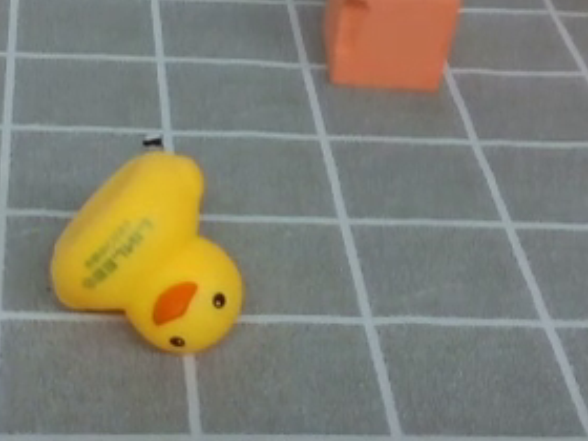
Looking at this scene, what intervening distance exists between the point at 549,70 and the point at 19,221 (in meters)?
0.197

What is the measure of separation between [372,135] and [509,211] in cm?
5.0

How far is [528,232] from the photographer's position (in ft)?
1.241

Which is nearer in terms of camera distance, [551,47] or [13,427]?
[13,427]

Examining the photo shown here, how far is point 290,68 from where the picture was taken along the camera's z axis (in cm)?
42.8

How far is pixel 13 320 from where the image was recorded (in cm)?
32.2

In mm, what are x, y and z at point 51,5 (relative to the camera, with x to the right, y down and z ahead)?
(-85, -76, 438)

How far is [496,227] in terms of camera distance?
37.8 cm

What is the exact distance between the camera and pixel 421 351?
13.18 inches

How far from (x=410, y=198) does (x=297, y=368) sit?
0.265ft

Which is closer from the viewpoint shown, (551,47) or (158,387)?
(158,387)

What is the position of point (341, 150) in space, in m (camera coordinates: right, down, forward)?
(0.015, -0.022, 0.396)

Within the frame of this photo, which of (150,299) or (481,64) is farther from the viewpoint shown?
(481,64)

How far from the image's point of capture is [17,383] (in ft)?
1.007

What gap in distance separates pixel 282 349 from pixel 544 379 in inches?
2.66

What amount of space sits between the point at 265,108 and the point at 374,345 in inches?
4.15

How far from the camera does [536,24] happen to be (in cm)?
46.9

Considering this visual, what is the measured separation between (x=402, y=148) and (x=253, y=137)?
1.85 inches

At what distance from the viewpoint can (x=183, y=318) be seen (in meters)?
0.307

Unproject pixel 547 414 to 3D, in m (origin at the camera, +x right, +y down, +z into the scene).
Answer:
(0.063, 0.048, 0.324)

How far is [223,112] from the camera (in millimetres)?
403
